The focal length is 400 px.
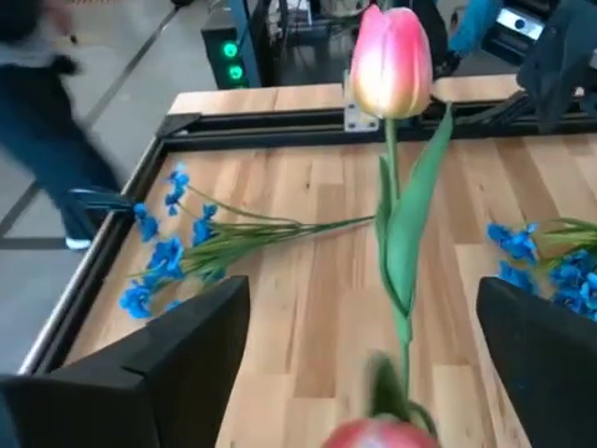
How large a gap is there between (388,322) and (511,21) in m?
0.278

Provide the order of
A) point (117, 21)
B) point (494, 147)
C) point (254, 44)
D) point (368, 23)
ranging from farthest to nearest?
point (117, 21) > point (254, 44) > point (494, 147) > point (368, 23)

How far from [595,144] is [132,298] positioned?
62.8 centimetres

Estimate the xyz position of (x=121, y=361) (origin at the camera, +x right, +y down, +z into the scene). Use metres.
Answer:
(-0.027, 0.021, 0.063)

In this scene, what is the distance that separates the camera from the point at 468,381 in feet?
1.133

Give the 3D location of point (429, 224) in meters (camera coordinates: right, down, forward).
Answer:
(0.159, 0.001, 0.477)

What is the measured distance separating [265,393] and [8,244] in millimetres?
1994

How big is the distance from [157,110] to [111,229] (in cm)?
226.8

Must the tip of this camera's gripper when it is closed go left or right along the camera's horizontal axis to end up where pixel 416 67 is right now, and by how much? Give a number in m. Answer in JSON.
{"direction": "right", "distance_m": 0.029}

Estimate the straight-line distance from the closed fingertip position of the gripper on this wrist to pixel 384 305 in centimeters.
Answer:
31.8

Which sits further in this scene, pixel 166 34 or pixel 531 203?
pixel 166 34

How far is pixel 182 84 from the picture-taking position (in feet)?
9.159

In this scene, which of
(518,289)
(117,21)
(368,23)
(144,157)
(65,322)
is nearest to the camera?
(518,289)

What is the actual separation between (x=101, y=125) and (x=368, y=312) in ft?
8.478

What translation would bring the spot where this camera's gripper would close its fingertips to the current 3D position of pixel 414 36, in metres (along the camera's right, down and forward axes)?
(0.028, -0.096, 0.051)

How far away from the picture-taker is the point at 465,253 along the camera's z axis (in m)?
0.440

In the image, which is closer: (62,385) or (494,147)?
(62,385)

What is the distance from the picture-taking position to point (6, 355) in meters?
1.492

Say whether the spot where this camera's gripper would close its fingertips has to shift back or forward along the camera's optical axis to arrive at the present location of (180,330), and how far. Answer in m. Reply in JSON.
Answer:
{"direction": "back", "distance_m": 0.035}

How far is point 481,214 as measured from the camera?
476mm

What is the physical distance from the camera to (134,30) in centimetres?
358.0

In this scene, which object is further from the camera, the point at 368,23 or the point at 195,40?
the point at 195,40

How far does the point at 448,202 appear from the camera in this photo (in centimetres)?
49.7

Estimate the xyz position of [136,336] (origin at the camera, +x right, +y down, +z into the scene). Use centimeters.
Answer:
(-2.8, 2.0, 7.2)

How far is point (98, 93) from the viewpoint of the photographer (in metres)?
2.850

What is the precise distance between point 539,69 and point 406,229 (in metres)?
0.139

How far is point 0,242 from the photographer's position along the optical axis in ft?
6.322
